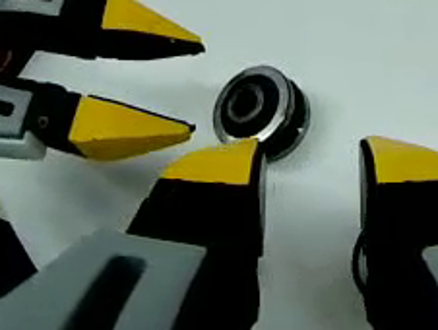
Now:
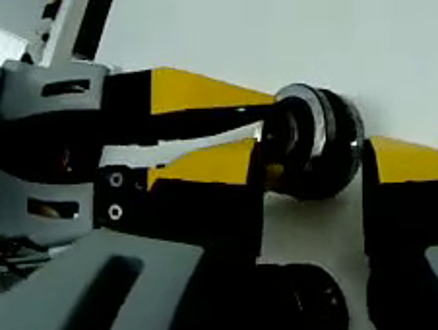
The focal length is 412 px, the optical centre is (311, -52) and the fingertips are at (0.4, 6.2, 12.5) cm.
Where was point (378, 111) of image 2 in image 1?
[324, 108]
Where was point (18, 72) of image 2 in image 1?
out of view
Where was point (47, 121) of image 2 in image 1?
[7, 19]
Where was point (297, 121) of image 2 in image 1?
[264, 97]
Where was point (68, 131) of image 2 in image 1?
[23, 32]
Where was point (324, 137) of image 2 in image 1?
[282, 117]
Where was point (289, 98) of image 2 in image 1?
[261, 76]
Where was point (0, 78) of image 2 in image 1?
out of view
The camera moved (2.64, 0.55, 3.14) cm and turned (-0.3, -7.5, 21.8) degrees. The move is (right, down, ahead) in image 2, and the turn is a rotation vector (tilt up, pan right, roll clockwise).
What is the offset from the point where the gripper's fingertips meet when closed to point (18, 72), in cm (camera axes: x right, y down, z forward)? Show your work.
Match in image 1: out of view, so can't triangulate
Depth by eye ≈ 14.3 cm
Right of the camera ≈ -13.1 cm
Down from the camera ≈ 5.5 cm
Offset = (right, down, depth) - fingertips = (-13.1, 5.5, 14.3) - (0.4, 6.2, 12.5) = (-13.5, -0.7, 1.8) cm
Between the fingers? no
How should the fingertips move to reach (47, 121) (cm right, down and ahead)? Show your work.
Match in image 1: (7, 19)
Lens distortion: too large to triangulate
Depth by eye ≈ 13.2 cm
Right of the camera ≈ -10.8 cm
Down from the camera ≈ 7.1 cm
Offset = (right, down, depth) - fingertips = (-10.8, 7.1, 13.2) - (0.4, 6.2, 12.5) = (-11.2, 0.9, 0.7) cm
Between the fingers? no
